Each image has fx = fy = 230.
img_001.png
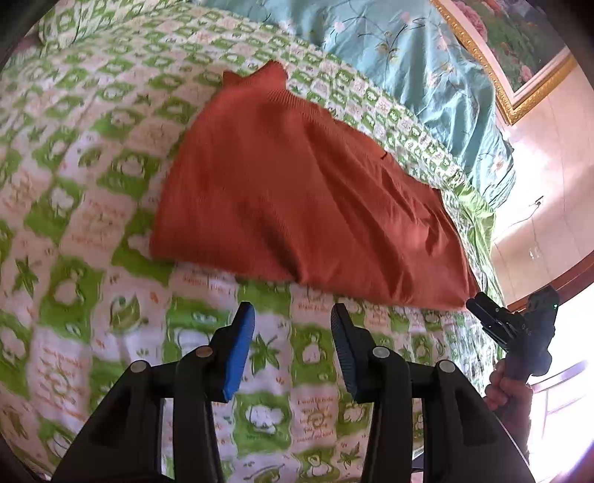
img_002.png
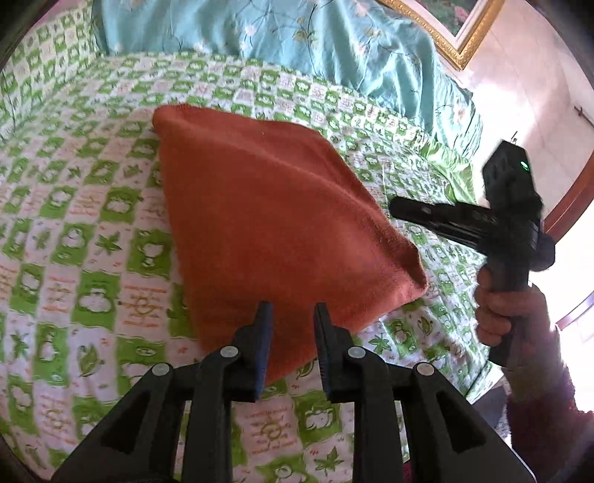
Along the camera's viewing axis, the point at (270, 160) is 21.5 centimetres out.
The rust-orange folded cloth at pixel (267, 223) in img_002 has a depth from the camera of 17.6 centimetres.
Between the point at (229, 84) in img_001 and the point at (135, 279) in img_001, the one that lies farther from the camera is the point at (229, 84) in img_001.
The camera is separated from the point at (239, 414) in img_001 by 10.3 centimetres.
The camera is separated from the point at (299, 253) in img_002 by 17.5 centimetres.
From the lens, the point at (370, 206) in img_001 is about 23.3 centimetres away.
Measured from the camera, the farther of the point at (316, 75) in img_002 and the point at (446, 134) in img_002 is the point at (446, 134) in img_002.
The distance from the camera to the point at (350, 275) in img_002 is 19.0 centimetres.
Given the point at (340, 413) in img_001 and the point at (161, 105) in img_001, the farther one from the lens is the point at (161, 105) in img_001.
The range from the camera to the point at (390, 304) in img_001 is 21.8 centimetres.
